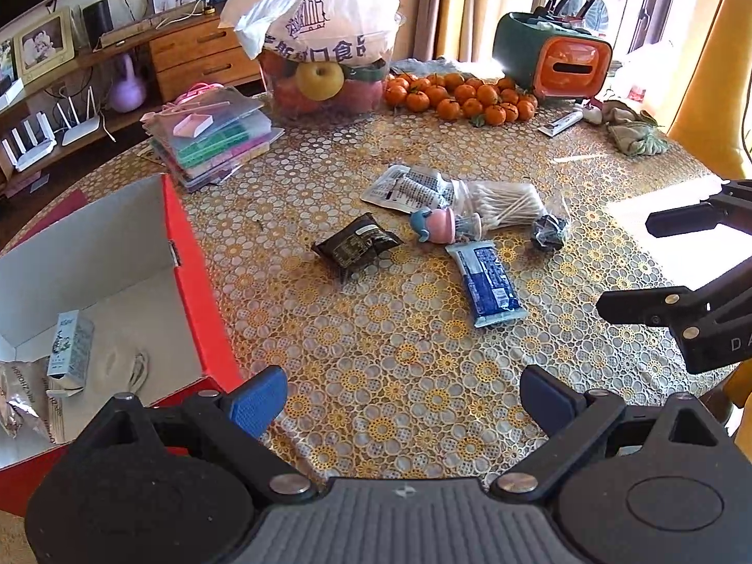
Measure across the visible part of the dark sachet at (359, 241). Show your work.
True size ≈ 5.8 cm
Edge pixels: (329, 262), (381, 227)
Size in the image = √((381 - 329)² + (262 - 227)²) = 63 px
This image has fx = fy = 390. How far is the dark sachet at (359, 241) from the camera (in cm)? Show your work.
Distance from the camera = focal length × true size / size in the image = 390 × 5.8 / 63 = 35.9 cm
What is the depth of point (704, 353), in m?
0.11
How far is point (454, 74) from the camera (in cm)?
61.4
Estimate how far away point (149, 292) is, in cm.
33.0
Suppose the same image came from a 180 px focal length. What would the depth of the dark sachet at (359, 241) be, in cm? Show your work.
Distance from the camera = focal length × true size / size in the image = 180 × 5.8 / 63 = 16.6 cm
